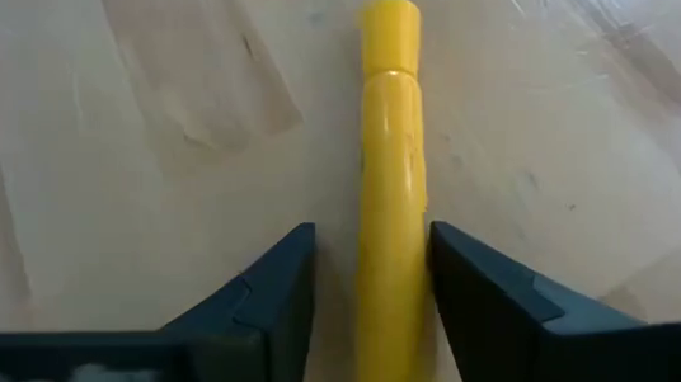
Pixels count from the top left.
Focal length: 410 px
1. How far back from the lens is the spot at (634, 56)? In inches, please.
Looks like 4.8 inches.
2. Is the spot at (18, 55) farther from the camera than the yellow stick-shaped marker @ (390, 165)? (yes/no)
yes
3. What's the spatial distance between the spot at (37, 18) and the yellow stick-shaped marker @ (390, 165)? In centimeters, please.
Best guess: 12.5 centimeters.
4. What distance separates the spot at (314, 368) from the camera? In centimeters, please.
Around 10.1 centimeters.
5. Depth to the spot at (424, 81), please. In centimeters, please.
Depth: 12.1 centimeters.
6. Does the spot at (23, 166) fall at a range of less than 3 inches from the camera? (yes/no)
no
